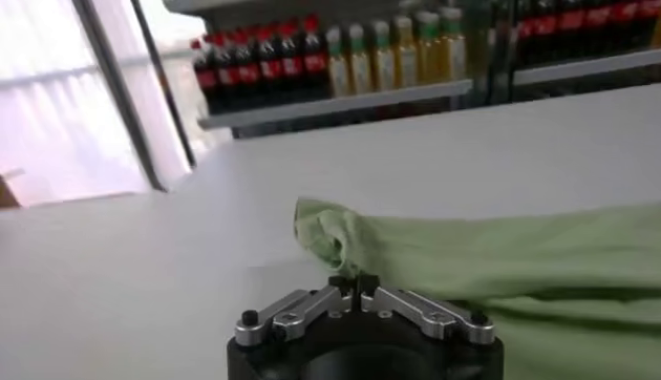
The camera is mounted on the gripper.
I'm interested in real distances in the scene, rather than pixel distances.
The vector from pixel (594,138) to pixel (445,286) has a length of 13 inches.
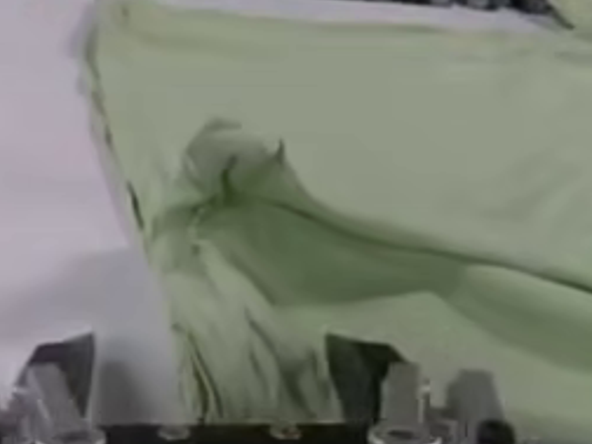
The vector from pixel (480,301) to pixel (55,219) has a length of 6 inches.
